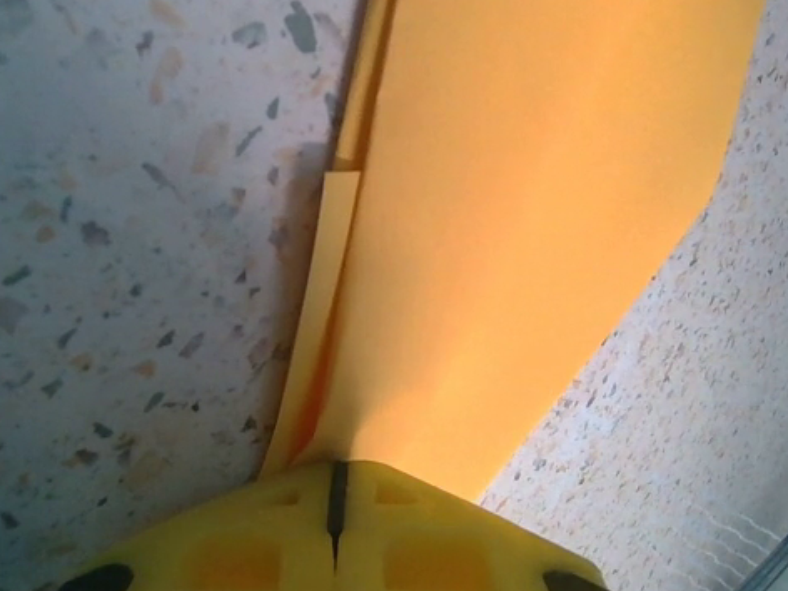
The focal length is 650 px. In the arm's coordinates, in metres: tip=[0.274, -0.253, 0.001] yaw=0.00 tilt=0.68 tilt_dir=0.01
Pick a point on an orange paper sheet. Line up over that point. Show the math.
Orange paper sheet: pixel (561, 25)
Spot straight below the gripper: (328, 490)
Offset right in the image ≈ 0.039 m
Offset up in the image ≈ 0.061 m
Image right, in the arm's axes = (cos(yaw), sin(yaw)) = (cos(0.00), sin(0.00)) = (1.000, 0.000)
Image up, in the arm's axes = (-sin(yaw), cos(yaw)) = (0.000, 1.000)
Move = offset right × image right + offset up × image up = 0.039 × (1.000, 0.000) + 0.061 × (0.000, 1.000) = (0.039, 0.061) m
Target = tip + move = (0.274, -0.253) + (0.039, 0.061) = (0.313, -0.192) m
Distance to move = √(0.039² + 0.061²) = 0.072 m
Lined up before the move (within 0.02 m)? 0.072 ≥ 0.02, so no
